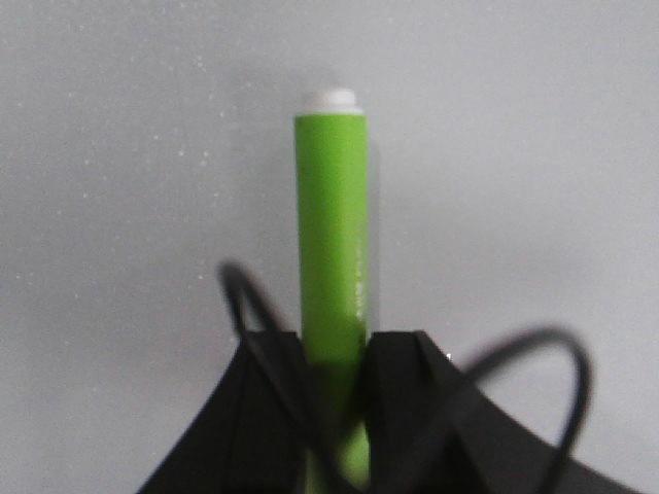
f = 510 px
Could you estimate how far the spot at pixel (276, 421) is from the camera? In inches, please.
3.2 inches.

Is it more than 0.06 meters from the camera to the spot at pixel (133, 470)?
Yes.

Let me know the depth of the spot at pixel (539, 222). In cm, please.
11.6 centimeters or so.

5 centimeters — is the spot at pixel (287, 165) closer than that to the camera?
No.

